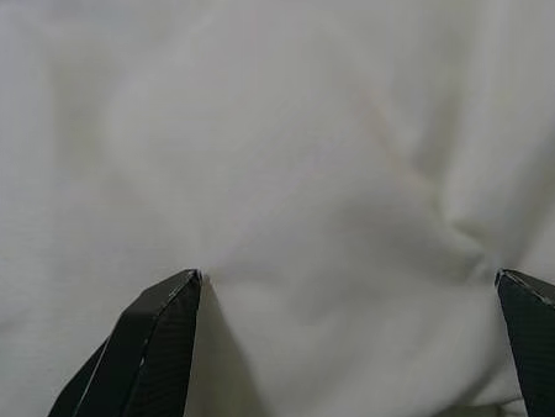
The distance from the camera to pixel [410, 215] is 10.6 cm.
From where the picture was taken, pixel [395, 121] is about 11.1 cm away.
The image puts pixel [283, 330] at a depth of 10.5 cm.
